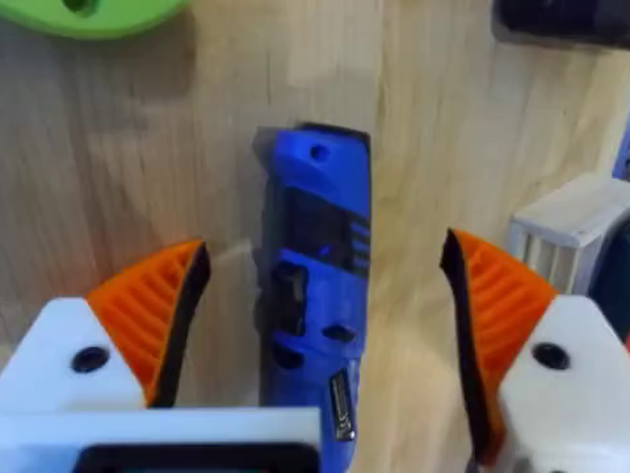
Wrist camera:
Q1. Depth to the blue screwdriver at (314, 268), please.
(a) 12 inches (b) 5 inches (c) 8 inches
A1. c

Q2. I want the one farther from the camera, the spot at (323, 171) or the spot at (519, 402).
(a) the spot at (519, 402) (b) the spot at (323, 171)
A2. b

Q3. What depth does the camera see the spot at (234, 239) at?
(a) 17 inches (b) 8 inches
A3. b

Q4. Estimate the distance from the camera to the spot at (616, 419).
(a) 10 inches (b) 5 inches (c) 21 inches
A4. b

